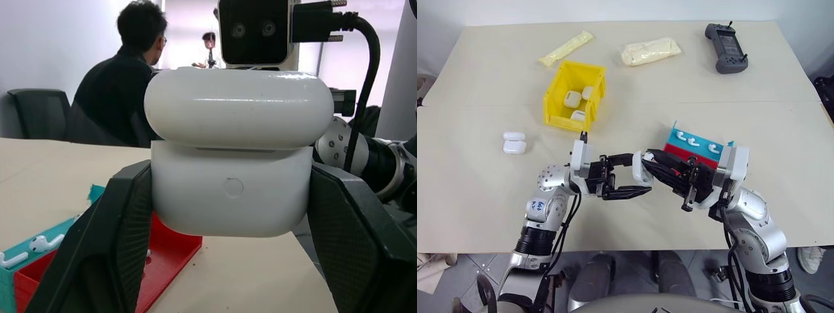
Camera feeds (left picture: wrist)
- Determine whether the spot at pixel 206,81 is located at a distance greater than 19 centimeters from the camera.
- No
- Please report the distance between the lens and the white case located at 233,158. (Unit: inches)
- Roughly 3.3 inches
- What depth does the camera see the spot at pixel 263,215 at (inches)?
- Roughly 3.4 inches
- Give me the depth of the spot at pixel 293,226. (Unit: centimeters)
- Roughly 8.9 centimeters
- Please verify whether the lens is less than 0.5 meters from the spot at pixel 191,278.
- Yes
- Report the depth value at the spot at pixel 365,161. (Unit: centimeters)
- Roughly 25.2 centimeters
